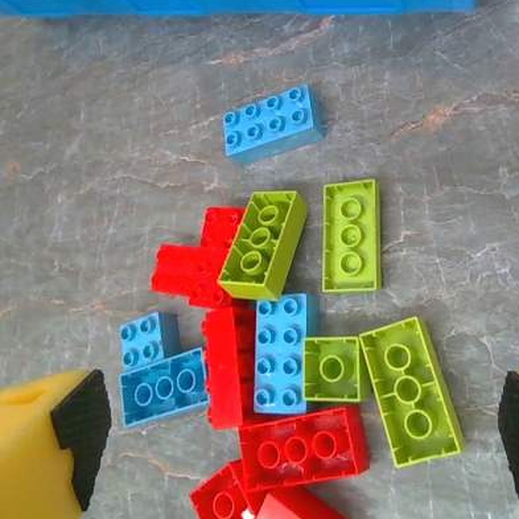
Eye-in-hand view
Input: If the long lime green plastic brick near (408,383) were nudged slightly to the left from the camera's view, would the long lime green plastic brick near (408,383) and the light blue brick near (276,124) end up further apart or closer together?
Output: closer together
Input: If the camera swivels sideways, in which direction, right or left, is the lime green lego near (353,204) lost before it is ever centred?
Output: left
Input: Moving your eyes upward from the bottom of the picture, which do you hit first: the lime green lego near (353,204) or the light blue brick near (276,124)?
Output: the lime green lego
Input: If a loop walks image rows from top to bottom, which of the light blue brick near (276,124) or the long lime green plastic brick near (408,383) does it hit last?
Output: the long lime green plastic brick
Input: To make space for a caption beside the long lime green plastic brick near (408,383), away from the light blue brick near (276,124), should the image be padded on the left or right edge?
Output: right
